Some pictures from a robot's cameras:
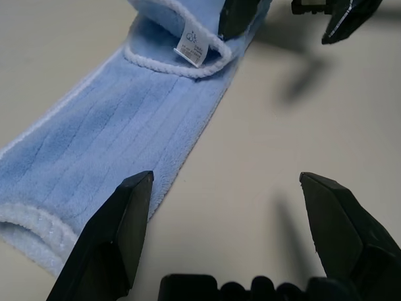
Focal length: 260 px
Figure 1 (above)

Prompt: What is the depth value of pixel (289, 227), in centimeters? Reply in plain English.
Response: The picture puts pixel (289, 227) at a depth of 13 centimetres.

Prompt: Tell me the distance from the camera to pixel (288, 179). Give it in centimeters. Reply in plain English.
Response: Seen from the camera, pixel (288, 179) lies at a depth of 15 centimetres.

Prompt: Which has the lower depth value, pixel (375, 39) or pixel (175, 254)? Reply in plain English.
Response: Of pixel (375, 39) and pixel (175, 254), nearest the camera position is pixel (175, 254).

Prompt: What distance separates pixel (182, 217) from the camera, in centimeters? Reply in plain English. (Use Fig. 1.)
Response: The range from the camera to pixel (182, 217) is 13 centimetres.

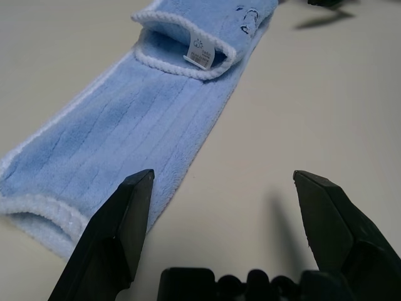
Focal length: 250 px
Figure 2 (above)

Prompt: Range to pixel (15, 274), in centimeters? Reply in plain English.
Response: The distance from the camera to pixel (15, 274) is 10 centimetres.

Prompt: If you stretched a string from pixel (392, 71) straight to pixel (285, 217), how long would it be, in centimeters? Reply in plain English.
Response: Going straight from pixel (392, 71) to pixel (285, 217) covers 17 centimetres.

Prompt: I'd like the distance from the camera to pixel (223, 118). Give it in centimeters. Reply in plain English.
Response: Measured from the camera, pixel (223, 118) is 17 centimetres away.

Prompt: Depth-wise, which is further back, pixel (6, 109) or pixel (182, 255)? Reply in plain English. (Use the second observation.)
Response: Out of pixel (6, 109) and pixel (182, 255), the one further from the camera is pixel (6, 109).

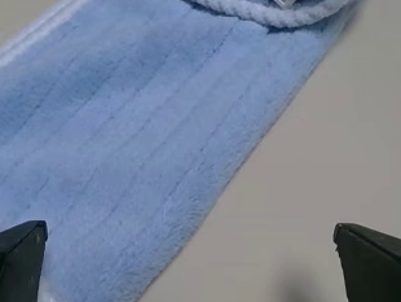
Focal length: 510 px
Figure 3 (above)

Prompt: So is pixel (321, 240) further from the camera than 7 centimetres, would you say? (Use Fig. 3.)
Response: yes

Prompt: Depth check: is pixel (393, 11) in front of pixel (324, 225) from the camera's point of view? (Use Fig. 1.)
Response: no

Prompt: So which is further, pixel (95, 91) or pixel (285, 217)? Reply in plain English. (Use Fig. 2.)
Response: As for pixel (95, 91) and pixel (285, 217), the farther away is pixel (95, 91).

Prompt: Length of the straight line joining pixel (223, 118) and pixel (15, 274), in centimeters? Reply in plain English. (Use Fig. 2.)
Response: Going straight from pixel (223, 118) to pixel (15, 274) covers 14 centimetres.

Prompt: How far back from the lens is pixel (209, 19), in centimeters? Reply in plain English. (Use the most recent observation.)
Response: Relative to the camera, pixel (209, 19) sits at a depth of 17 centimetres.

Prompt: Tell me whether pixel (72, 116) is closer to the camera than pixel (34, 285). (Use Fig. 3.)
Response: no

